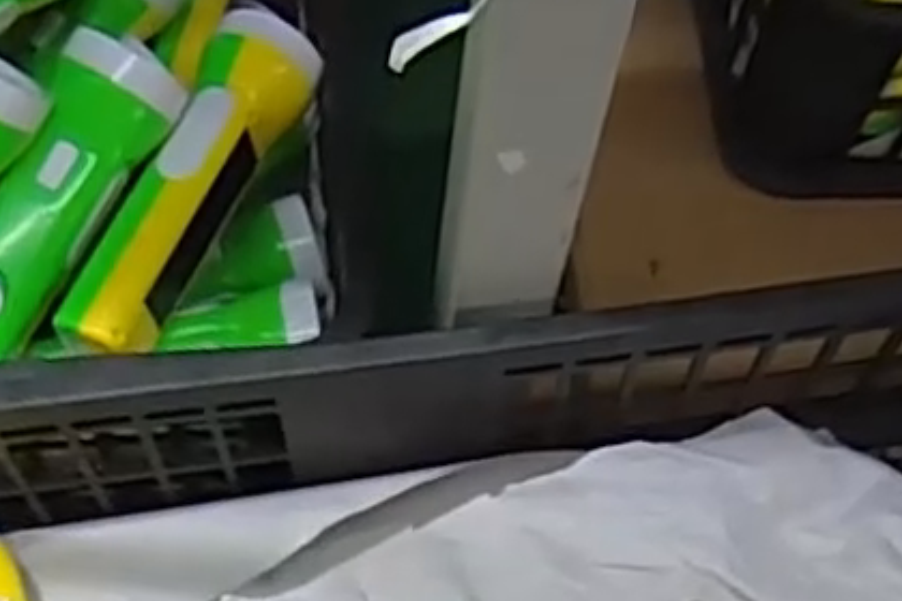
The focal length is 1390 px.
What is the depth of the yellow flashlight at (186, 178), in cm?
59.8
